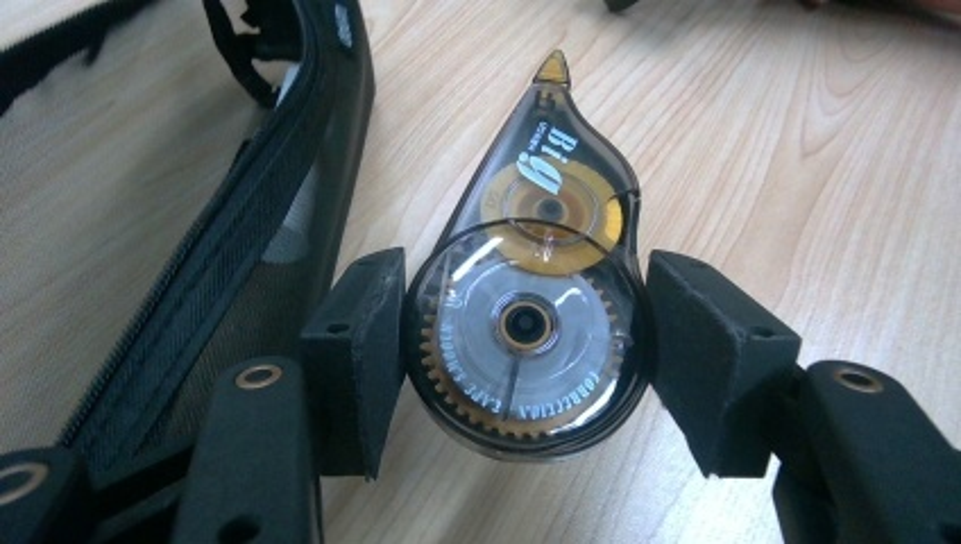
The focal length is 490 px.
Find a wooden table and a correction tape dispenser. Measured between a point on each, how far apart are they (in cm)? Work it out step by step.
Wooden table: at (792, 146), depth ~ 21.2 cm
Correction tape dispenser: at (526, 307), depth ~ 9.2 cm
Offset in the image plane ~ 14.1 cm
Depth offset = 21.2 - 9.2 = 12.0 cm
Distance = sqrt(offset in the image plane**2 + depth offset**2) = sqrt(14.1**2 + 12.0**2) = 18.5 cm
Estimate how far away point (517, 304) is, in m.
0.092
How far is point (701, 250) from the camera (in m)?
0.186
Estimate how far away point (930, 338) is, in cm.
16.7
